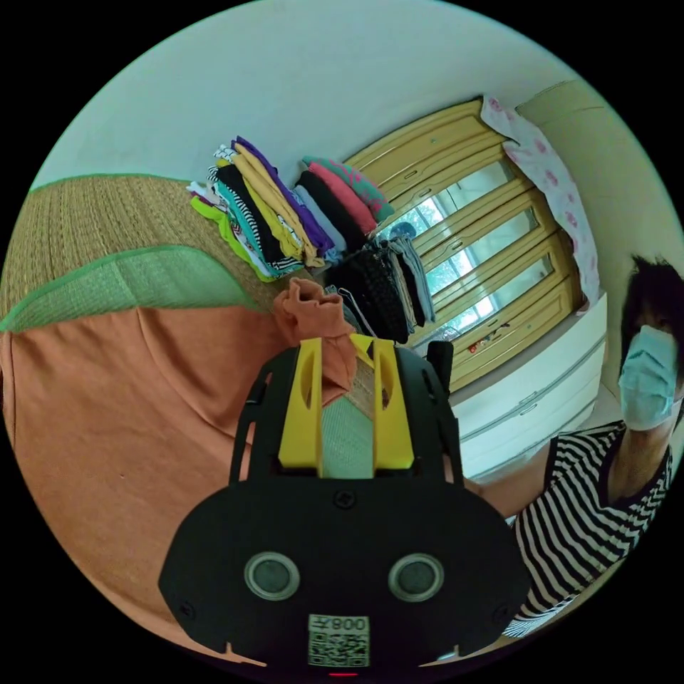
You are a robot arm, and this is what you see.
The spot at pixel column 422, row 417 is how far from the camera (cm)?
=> It's about 7.6 cm away.
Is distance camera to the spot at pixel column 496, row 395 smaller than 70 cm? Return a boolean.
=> false
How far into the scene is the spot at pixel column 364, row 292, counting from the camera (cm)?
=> That's 74.7 cm.
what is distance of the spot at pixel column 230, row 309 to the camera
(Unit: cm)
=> Somewhere near 26.5 cm.
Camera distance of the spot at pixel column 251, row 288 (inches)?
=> That's 16.0 in.
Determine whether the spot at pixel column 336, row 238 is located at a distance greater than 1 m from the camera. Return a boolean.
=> false
